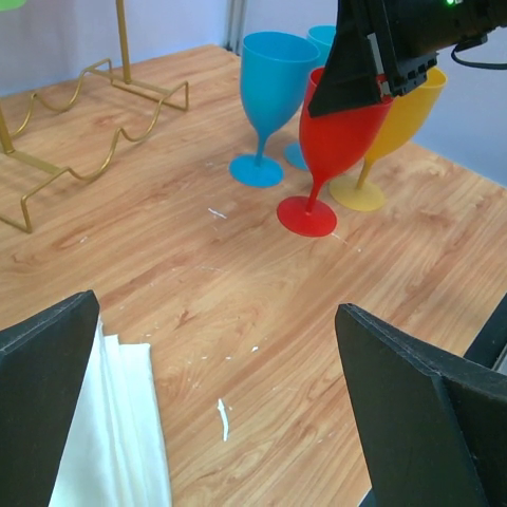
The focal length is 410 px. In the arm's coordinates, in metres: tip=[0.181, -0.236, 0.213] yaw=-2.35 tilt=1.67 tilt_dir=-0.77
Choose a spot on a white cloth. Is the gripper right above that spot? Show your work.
White cloth: pixel (113, 459)
Spot straight below the gripper: (192, 486)
Offset right in the image ~ -0.055 m
Offset up in the image ~ 0.006 m
Image right, in the arm's axes = (cos(yaw), sin(yaw)) = (cos(-2.35), sin(-2.35)) = (-0.703, -0.711)
Image up, in the arm's axes = (-sin(yaw), cos(yaw)) = (0.711, -0.703)
Move = offset right * image right + offset up * image up = -0.055 * (-0.703, -0.711) + 0.006 * (0.711, -0.703) = (0.043, 0.035) m
Goal = tip + move = (0.181, -0.236) + (0.043, 0.035) = (0.224, -0.201) m
Length of the move = sqrt(0.043**2 + 0.035**2) = 0.055 m
Lined up (within 0.02 m)? 0.055 >= 0.02, so no
